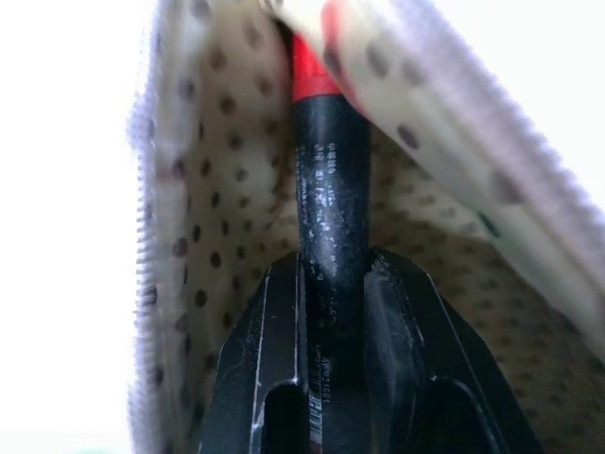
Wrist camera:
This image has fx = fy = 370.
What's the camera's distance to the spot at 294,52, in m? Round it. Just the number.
0.08

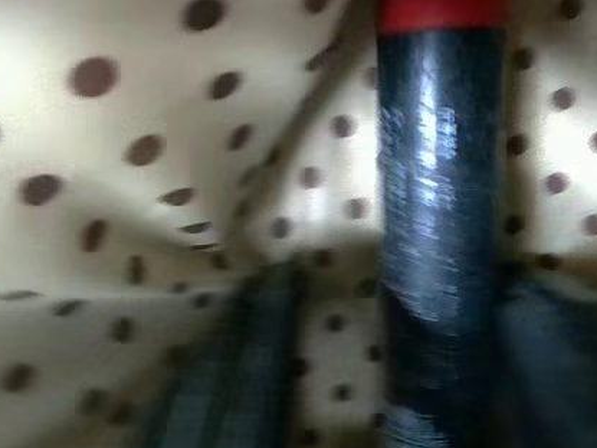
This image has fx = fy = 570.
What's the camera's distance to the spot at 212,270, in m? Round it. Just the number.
0.09

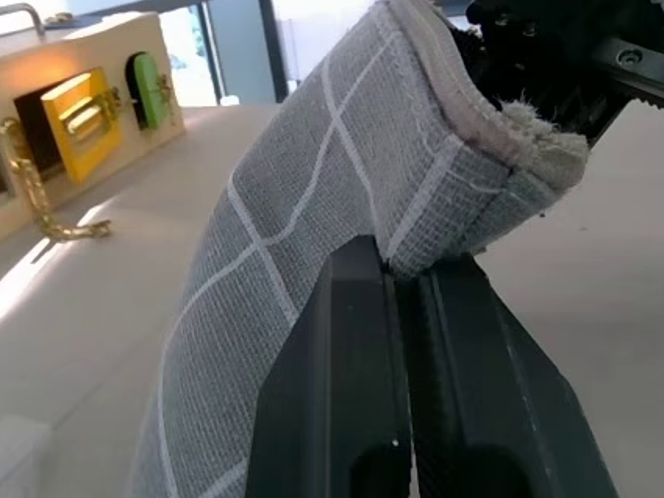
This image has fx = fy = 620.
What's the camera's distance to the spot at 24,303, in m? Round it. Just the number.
0.38

